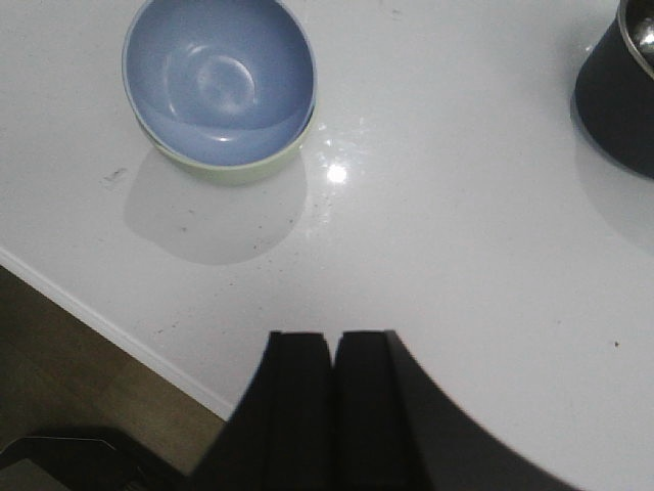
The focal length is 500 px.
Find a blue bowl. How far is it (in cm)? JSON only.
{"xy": [219, 72], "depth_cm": 40.9}
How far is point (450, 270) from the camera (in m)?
0.387
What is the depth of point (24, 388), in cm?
102.4
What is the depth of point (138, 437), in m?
0.998
